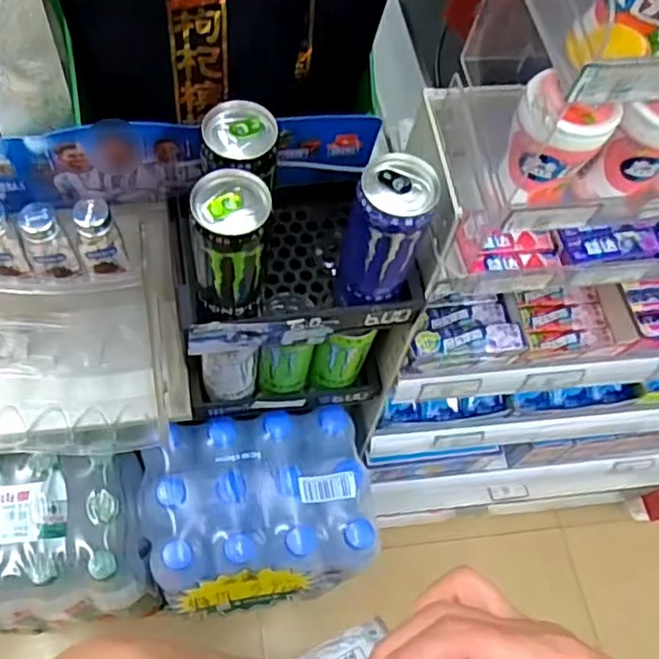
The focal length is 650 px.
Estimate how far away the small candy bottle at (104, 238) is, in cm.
57.2
